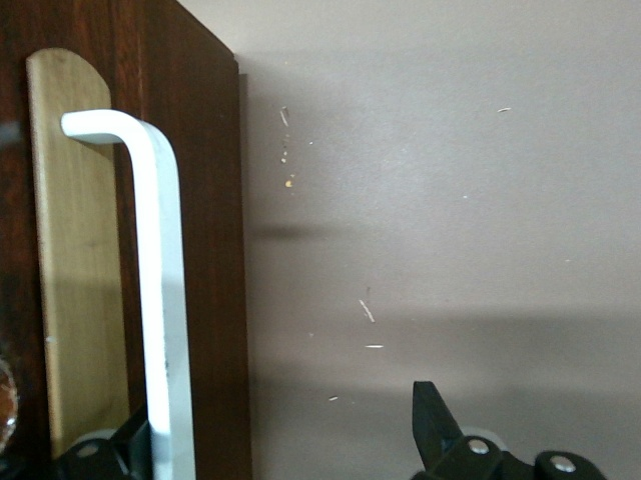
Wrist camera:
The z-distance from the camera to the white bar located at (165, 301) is 11.9 centimeters.
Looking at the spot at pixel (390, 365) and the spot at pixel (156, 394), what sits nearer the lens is the spot at pixel (156, 394).
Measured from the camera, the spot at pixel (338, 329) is 26.2 centimeters away.
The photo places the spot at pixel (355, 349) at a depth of 25.9 centimeters.
